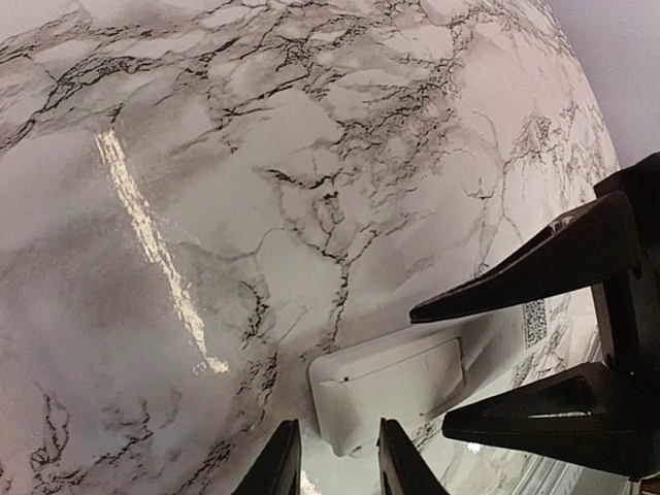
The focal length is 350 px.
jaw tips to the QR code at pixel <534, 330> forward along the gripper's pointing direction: 71 mm
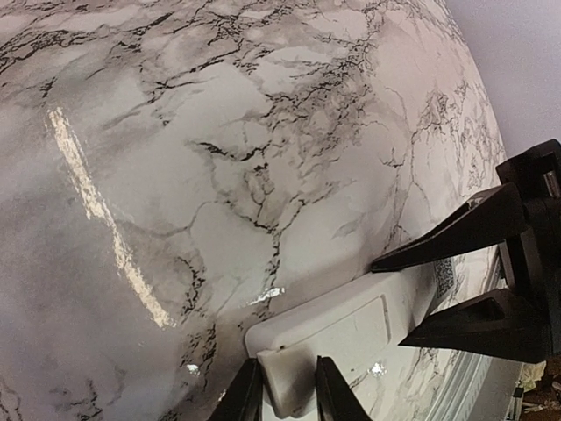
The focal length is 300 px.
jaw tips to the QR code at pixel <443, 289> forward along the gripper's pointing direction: 65 mm
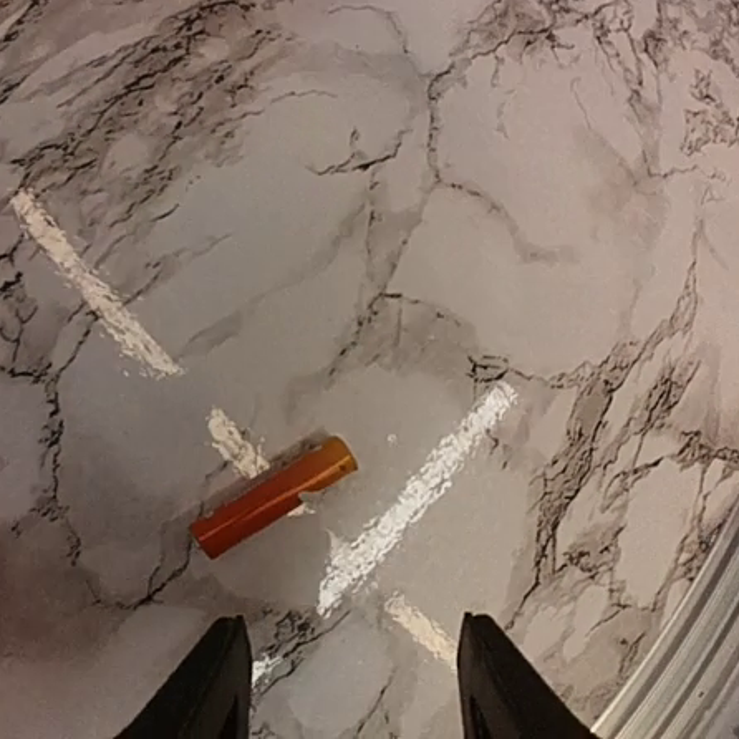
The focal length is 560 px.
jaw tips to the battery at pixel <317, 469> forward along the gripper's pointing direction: 46 mm
